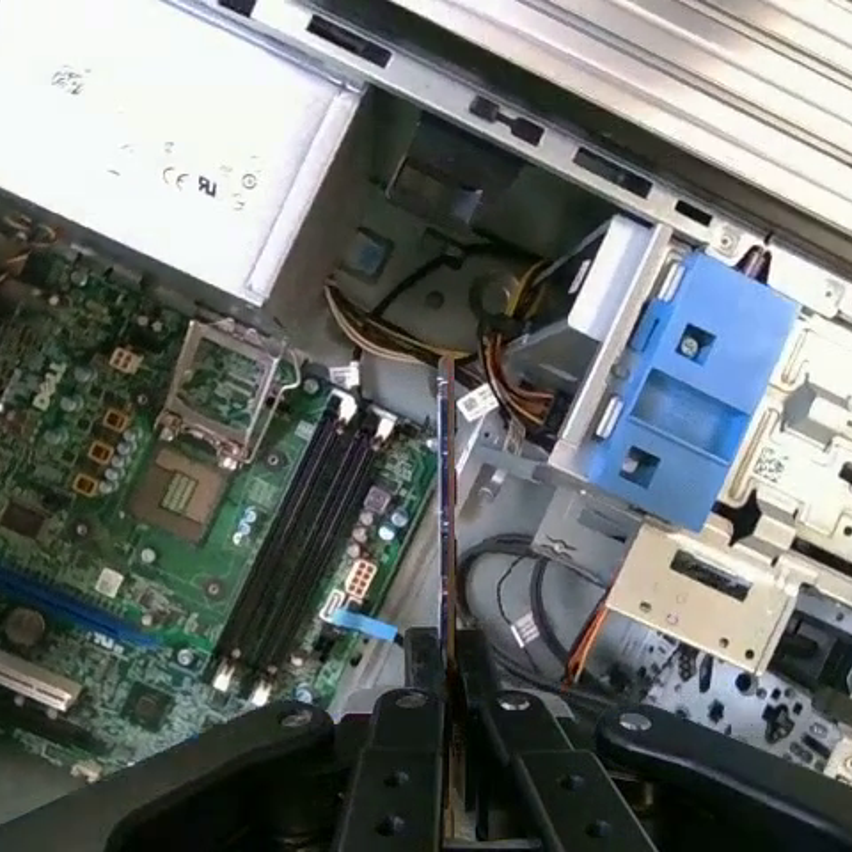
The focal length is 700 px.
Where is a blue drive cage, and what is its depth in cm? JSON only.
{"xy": [691, 380], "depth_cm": 22.2}
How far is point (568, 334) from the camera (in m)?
0.242
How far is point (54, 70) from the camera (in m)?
0.220
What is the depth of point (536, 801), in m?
0.085
